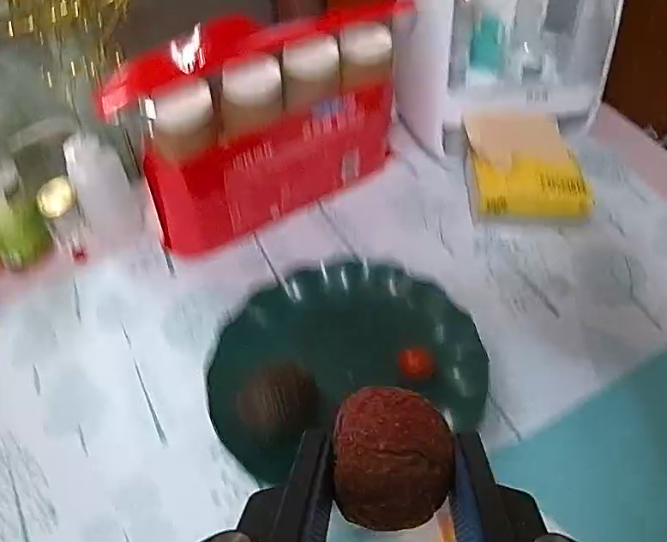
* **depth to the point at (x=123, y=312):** 0.53 m.
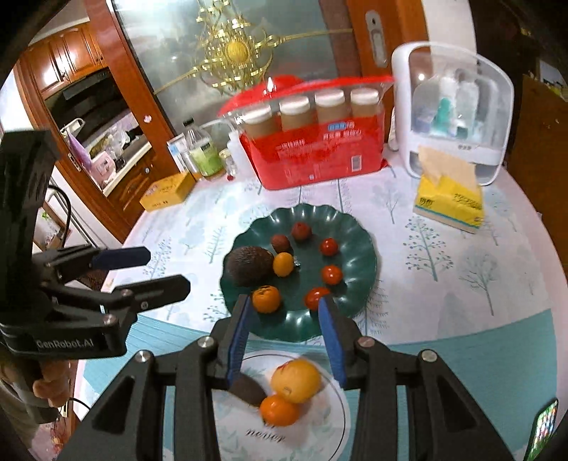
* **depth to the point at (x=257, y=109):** 0.33 m.
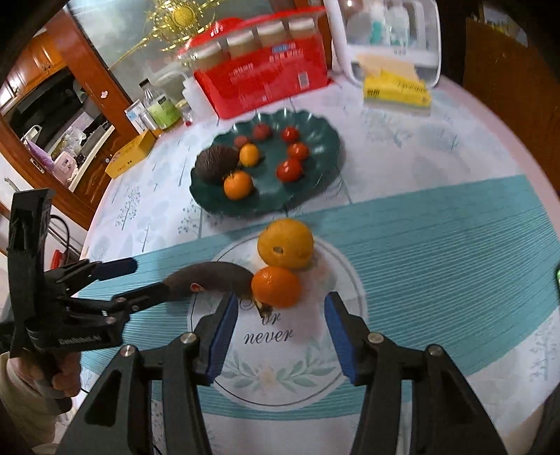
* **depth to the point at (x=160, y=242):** 0.31 m.
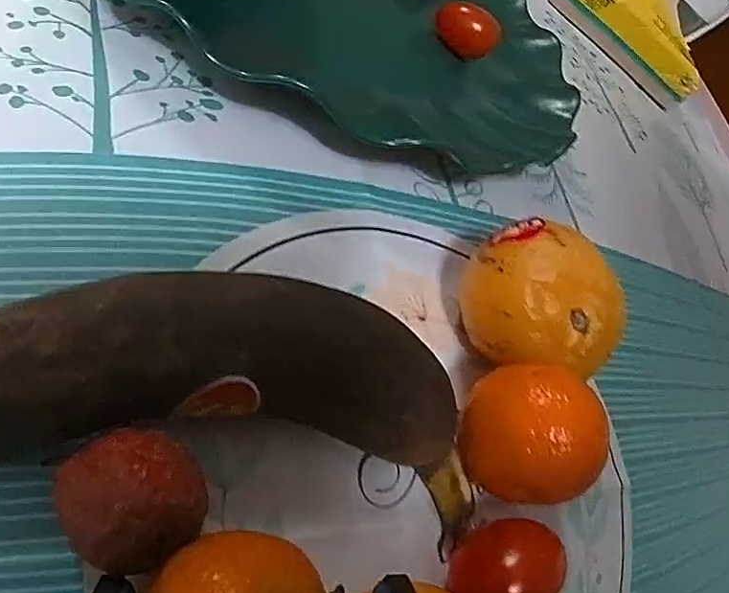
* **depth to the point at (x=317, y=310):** 0.13 m.
